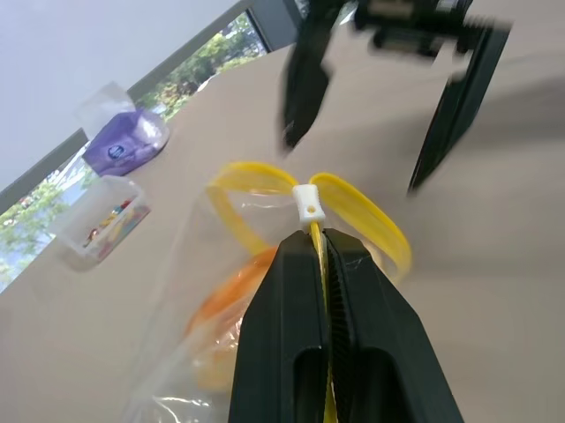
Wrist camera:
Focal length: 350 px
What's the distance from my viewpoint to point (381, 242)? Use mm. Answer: 154 mm
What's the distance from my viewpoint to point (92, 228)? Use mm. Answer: 407 mm
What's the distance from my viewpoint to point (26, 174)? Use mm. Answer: 579 mm
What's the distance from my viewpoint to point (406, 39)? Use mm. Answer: 171 mm
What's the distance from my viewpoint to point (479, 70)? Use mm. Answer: 141 mm
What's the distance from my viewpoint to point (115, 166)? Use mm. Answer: 501 mm
